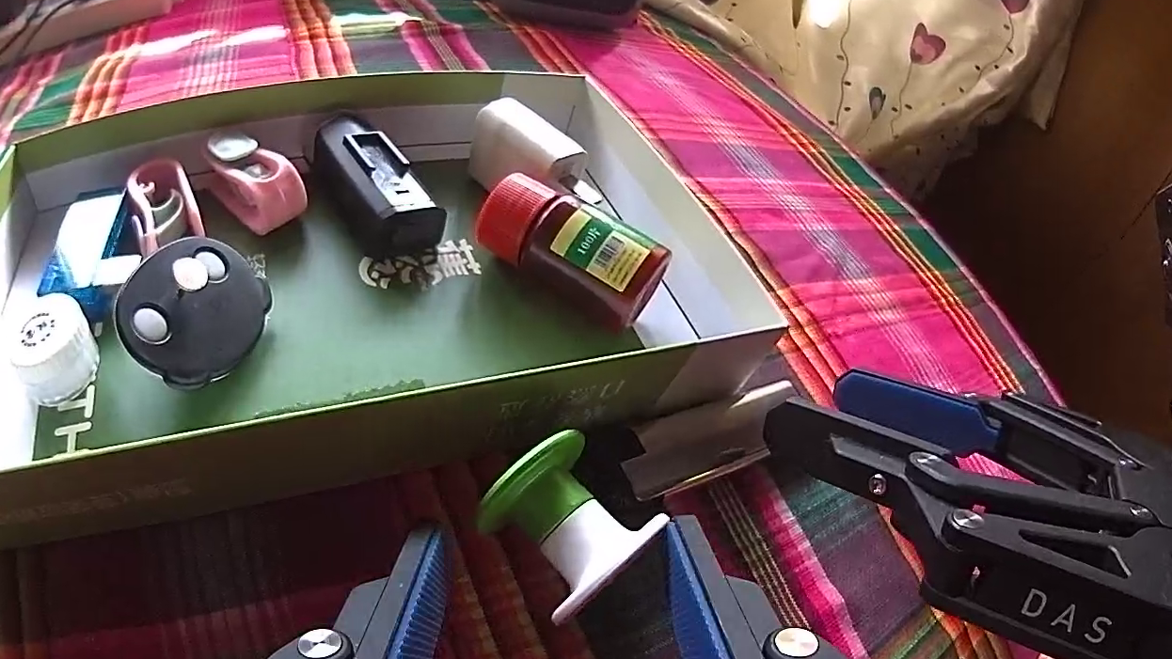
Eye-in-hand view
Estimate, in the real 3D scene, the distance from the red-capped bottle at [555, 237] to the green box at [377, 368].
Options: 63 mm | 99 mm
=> 63 mm
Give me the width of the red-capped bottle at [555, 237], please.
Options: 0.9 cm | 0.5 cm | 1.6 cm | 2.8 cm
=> 2.8 cm
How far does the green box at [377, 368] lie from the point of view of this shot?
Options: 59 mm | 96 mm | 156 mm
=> 156 mm
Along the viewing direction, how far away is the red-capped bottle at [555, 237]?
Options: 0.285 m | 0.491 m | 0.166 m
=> 0.166 m
